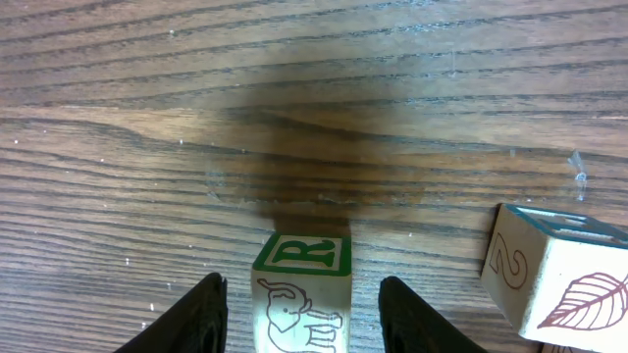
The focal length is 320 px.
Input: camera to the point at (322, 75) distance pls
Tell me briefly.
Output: Roughly 10.7 centimetres from the viewpoint.
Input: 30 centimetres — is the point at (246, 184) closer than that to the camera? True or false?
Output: true
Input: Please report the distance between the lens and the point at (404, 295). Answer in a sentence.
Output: Its depth is about 7.7 centimetres.
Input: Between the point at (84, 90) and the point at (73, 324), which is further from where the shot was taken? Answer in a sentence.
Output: It would be the point at (73, 324).
